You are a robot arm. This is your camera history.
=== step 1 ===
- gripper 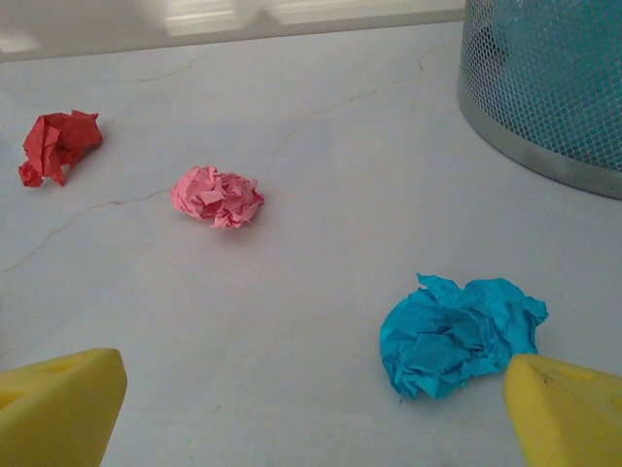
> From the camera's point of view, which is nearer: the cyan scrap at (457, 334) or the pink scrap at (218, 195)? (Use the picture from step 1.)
The cyan scrap
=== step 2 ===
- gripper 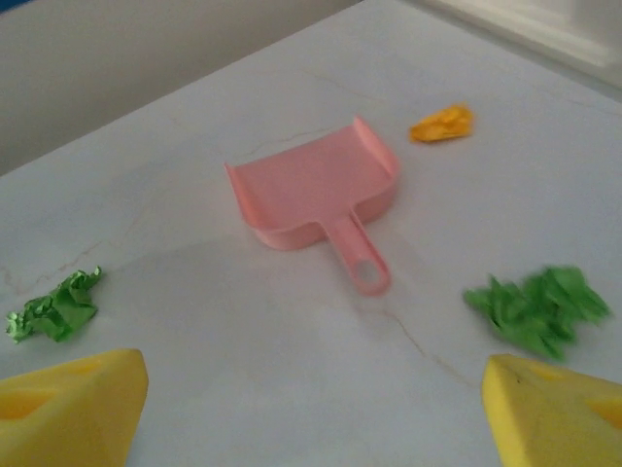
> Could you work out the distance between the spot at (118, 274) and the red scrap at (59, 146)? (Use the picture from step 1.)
13 centimetres
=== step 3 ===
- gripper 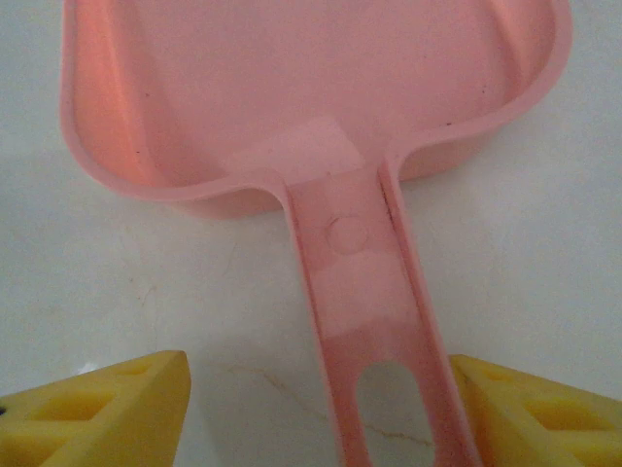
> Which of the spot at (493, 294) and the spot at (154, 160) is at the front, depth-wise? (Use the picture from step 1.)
The spot at (493, 294)
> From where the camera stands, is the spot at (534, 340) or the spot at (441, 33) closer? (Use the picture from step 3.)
The spot at (534, 340)
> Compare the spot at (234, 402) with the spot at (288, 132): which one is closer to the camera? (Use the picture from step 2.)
The spot at (234, 402)
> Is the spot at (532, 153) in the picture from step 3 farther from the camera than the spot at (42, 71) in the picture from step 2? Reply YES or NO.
NO
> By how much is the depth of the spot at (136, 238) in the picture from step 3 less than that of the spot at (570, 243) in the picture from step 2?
15 centimetres
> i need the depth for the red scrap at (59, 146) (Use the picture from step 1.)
27 centimetres
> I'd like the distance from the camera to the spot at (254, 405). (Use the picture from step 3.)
11 centimetres
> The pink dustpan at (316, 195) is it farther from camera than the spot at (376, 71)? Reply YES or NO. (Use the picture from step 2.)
NO
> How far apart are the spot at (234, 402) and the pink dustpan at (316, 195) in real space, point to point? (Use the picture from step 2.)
18 centimetres
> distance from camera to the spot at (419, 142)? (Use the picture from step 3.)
9 centimetres
